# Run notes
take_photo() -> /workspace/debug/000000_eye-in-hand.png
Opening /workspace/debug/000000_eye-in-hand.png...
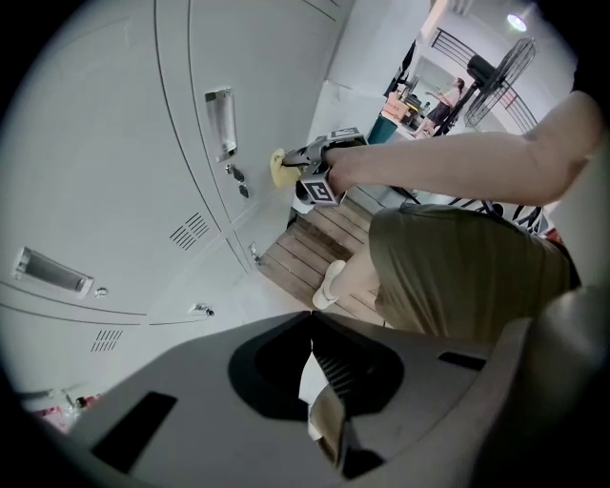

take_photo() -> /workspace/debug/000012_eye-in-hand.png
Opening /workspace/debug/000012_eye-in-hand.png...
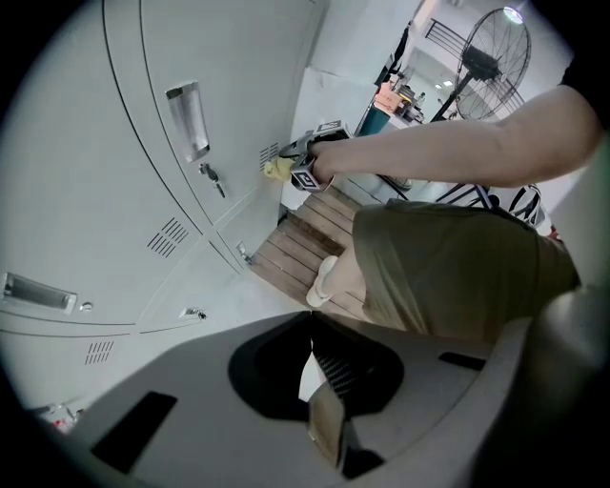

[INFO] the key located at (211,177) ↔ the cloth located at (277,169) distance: 21.9 centimeters
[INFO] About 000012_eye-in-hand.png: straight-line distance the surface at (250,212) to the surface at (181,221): 23.4 centimeters
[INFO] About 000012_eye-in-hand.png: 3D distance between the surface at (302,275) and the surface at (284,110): 67.2 centimeters
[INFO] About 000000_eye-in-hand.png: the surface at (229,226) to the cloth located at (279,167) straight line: 18.8 centimeters
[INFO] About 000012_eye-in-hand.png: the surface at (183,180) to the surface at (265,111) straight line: 19.7 centimeters
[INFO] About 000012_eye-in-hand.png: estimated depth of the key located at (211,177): 19.6 centimeters
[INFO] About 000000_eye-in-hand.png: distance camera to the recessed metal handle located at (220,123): 14.6 centimeters
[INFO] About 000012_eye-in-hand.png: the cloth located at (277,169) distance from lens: 37.8 centimeters
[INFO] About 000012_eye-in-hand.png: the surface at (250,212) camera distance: 43.0 centimeters
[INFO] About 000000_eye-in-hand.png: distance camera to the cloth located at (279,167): 32.6 centimeters
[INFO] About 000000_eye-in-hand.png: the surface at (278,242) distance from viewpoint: 78.2 centimeters
